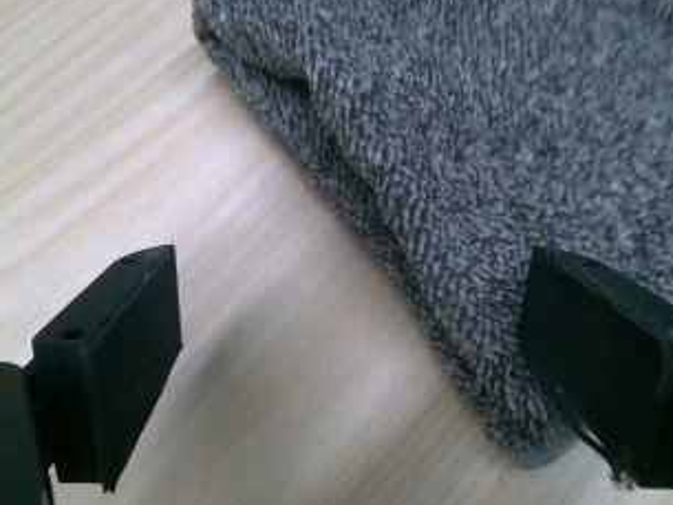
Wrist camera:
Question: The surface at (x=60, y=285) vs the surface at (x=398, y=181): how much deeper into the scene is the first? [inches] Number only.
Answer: 0.9

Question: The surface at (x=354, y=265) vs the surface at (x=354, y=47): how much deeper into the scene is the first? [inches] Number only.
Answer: 0.9

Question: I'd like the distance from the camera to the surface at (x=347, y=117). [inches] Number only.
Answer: 3.8

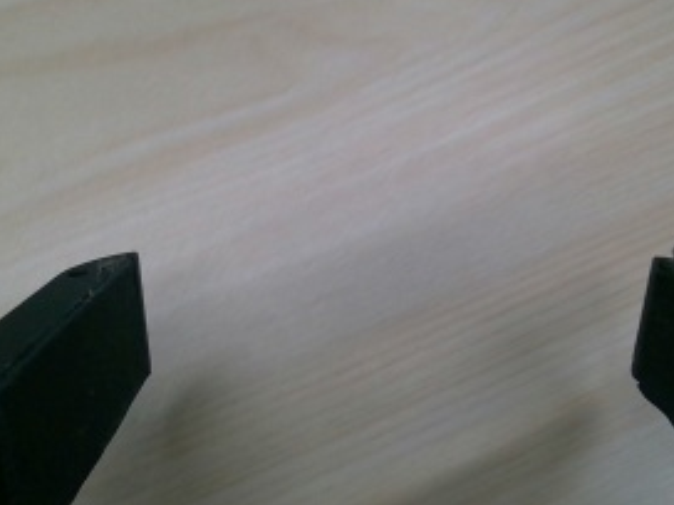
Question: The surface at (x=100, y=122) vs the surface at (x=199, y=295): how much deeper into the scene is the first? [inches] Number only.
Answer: 0.8

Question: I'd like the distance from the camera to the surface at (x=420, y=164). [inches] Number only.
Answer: 5.3

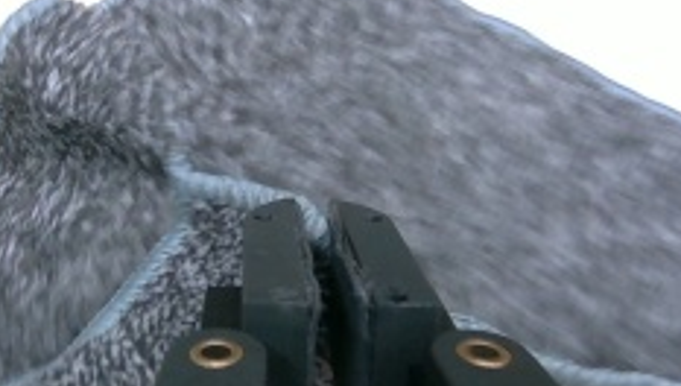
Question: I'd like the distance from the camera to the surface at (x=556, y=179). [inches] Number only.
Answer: 7.7

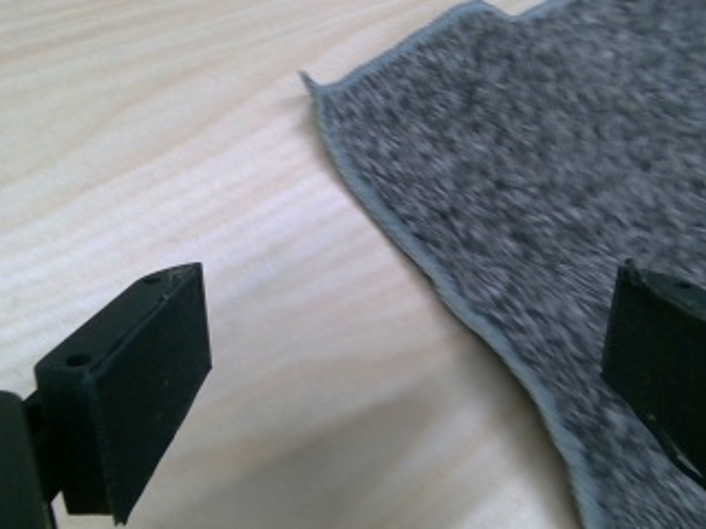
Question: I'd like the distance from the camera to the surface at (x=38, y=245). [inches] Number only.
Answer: 5.6

